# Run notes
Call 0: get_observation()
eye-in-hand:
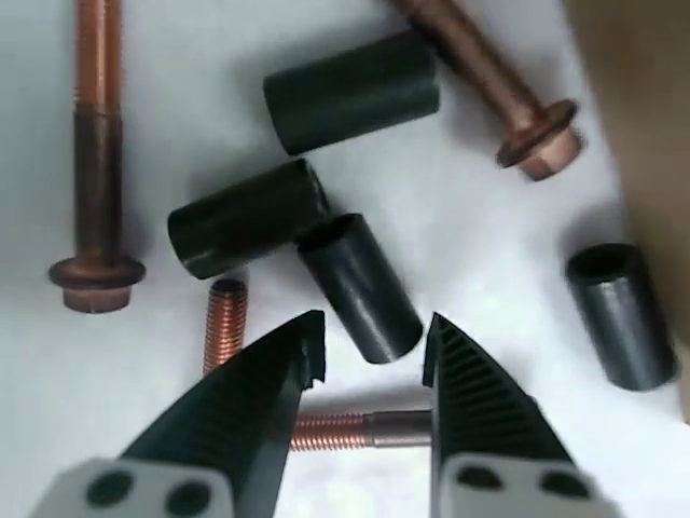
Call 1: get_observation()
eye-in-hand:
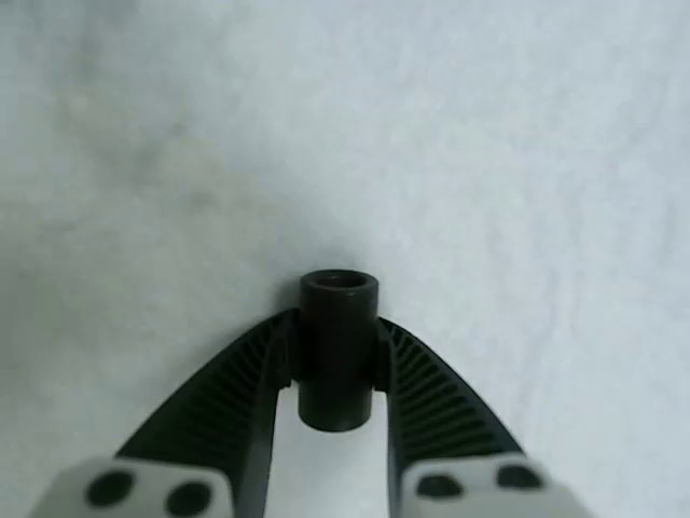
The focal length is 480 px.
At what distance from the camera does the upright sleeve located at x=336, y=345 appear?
approximately 4.6in
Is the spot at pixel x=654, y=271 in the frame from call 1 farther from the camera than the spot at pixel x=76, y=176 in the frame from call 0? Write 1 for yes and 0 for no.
1
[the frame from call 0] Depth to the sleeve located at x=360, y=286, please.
approximately 4.4in
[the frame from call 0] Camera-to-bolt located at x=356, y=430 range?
approximately 5.3in
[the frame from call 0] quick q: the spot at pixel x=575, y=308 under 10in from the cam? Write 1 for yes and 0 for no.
1
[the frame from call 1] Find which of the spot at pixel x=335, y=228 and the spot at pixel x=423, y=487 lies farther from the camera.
the spot at pixel x=335, y=228
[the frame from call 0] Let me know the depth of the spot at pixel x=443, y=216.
approximately 4.9in
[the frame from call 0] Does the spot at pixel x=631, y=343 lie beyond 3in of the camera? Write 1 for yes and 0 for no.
1
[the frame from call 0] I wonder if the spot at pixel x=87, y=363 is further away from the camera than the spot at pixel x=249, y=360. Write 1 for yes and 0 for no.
1
